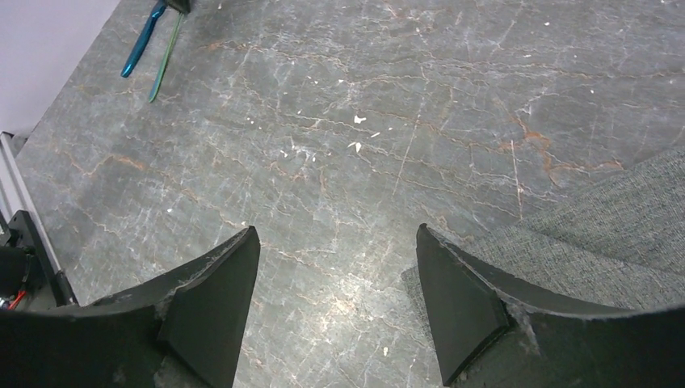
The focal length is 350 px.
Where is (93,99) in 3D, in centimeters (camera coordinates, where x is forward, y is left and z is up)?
(50.3, 36.0, 13.9)

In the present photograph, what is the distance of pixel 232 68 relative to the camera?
38.8 centimetres

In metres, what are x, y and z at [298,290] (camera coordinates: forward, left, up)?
(0.284, 0.034, -0.077)

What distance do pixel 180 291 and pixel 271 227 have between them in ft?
0.761

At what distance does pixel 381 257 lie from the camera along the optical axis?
261 millimetres

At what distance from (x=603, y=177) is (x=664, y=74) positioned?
0.238 feet

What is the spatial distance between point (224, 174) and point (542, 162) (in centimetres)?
27.9

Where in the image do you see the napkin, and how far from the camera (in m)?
[597,242], 0.206 m

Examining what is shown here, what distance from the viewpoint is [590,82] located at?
230 millimetres

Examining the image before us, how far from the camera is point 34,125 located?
24.00 inches

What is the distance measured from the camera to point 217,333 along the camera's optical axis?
0.099 meters

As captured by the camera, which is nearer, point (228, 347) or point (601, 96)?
point (228, 347)

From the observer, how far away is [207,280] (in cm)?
9.1

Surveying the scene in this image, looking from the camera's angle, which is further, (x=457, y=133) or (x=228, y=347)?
(x=457, y=133)

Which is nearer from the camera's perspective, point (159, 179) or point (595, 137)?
point (595, 137)

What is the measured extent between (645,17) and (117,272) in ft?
1.688

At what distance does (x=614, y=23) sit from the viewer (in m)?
0.233

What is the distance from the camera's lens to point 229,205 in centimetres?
33.8
